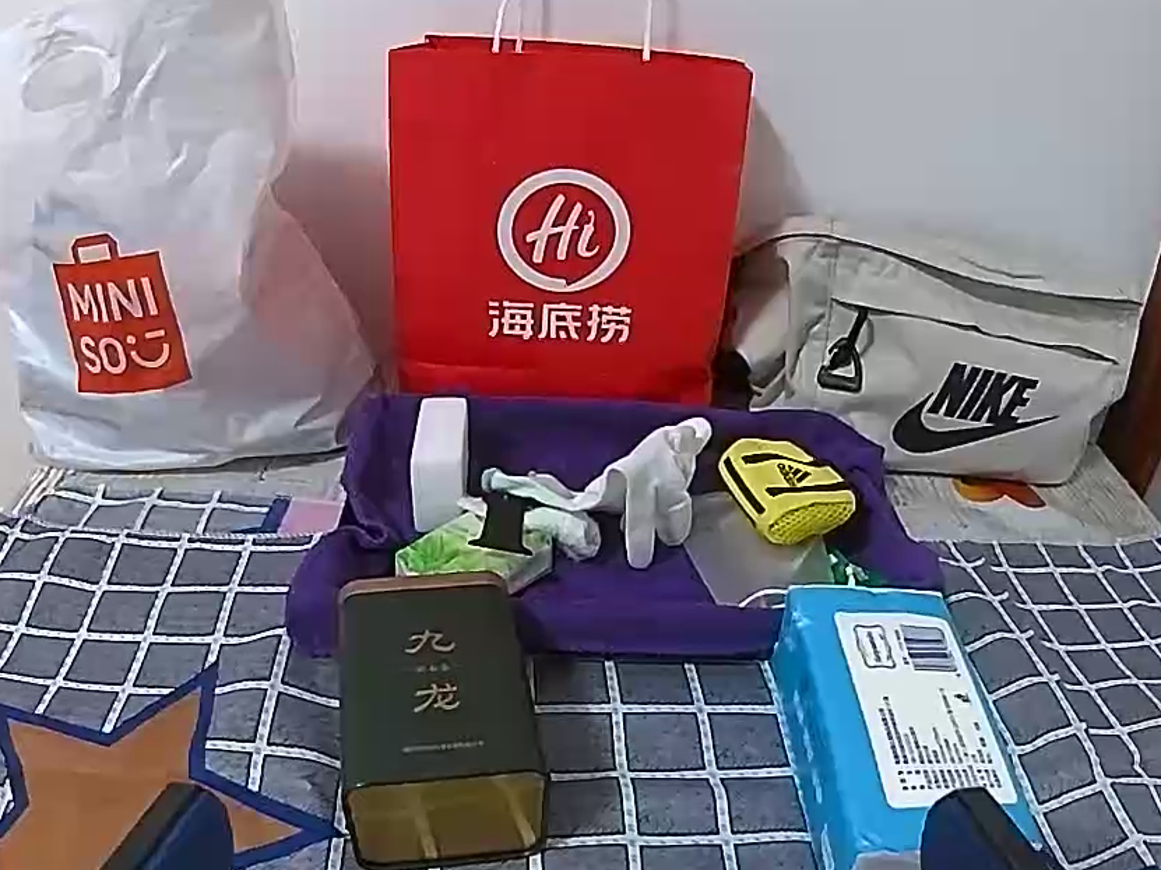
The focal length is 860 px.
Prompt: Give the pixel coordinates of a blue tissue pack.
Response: (897, 726)

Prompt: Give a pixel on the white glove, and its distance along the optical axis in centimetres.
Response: (655, 476), 47.8 cm

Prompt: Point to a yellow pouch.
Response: (787, 492)

